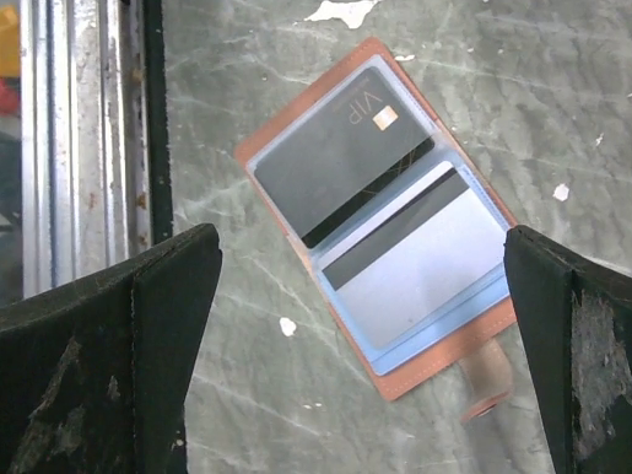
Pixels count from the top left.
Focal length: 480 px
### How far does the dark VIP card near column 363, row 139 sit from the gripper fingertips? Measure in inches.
Close to 4.1in.

